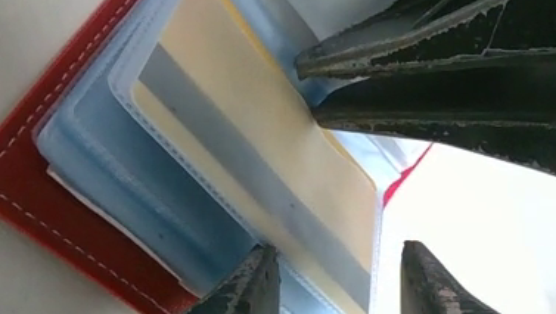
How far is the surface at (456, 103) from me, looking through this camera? 14.8 centimetres
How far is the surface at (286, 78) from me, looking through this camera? 17.3 centimetres
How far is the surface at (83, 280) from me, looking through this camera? 13.7 centimetres
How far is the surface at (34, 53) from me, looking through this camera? 13.5 centimetres
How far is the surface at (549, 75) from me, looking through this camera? 13.8 centimetres
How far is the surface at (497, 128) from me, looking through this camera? 14.0 centimetres
